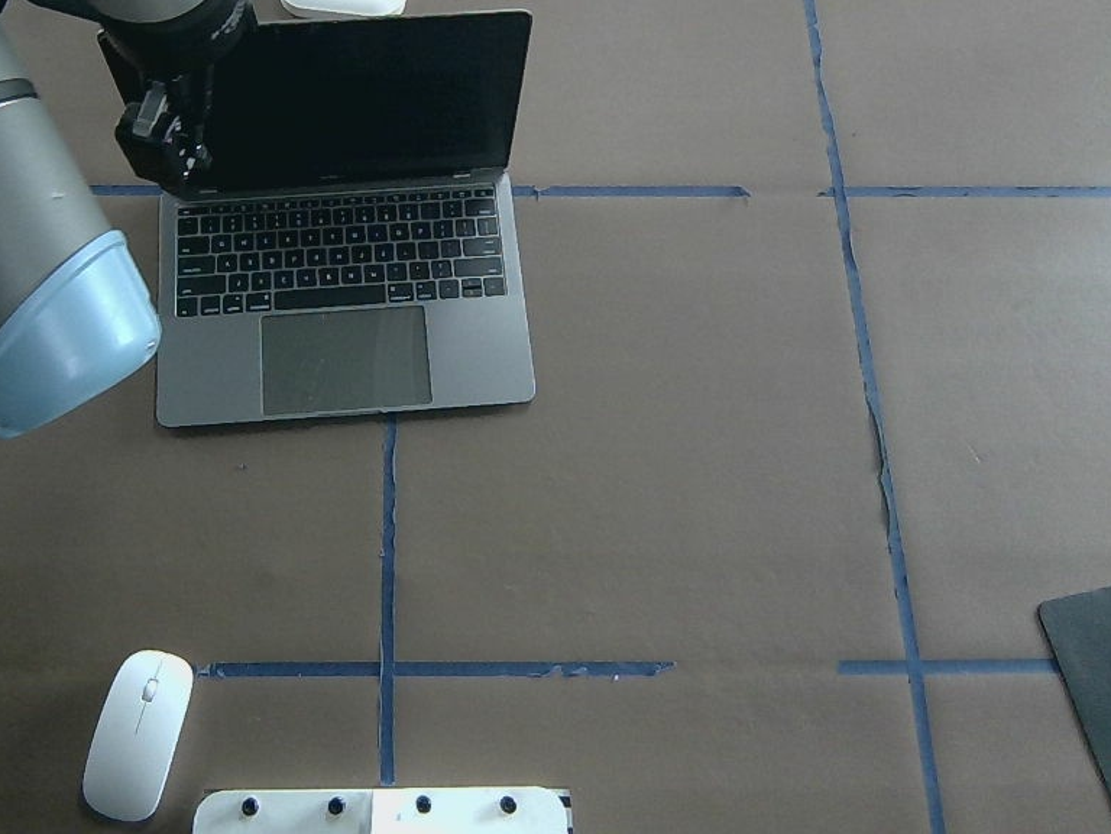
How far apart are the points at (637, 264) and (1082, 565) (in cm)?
41.6
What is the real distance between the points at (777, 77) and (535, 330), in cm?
34.3
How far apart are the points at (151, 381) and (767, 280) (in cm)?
52.7
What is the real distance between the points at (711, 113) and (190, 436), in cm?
54.6
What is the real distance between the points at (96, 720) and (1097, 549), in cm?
77.3
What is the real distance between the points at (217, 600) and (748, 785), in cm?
41.3
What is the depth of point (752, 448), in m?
0.821
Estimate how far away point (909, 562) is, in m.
0.788
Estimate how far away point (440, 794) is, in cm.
71.2
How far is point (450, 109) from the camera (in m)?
0.932
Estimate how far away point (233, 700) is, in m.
0.746
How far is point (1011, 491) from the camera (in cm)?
80.9
